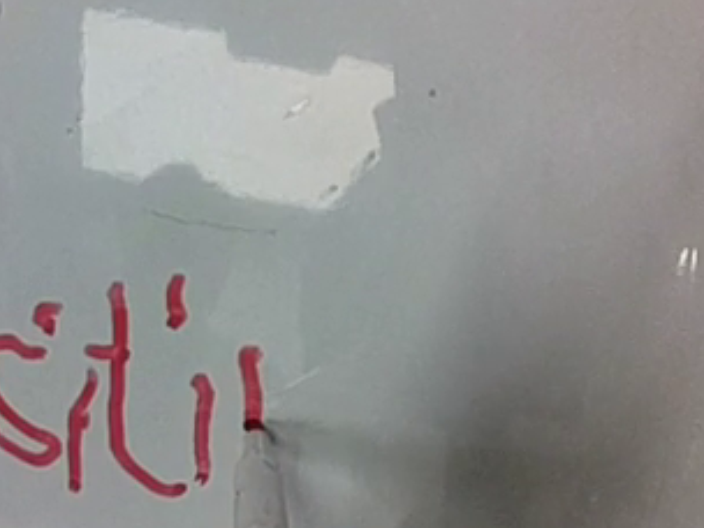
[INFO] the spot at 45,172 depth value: 5.4 inches
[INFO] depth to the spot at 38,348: 5.7 inches
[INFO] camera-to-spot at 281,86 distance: 5.0 inches
